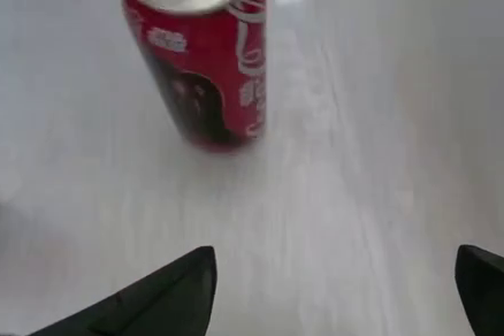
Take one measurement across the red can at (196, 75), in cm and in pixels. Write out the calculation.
Physical span ≈ 5.7 cm
Endpoints: (153, 75), (265, 75)
Apparent span = 265 - 153 = 112 px
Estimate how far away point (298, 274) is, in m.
0.24
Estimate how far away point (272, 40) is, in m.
0.30
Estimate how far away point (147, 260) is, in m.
0.24
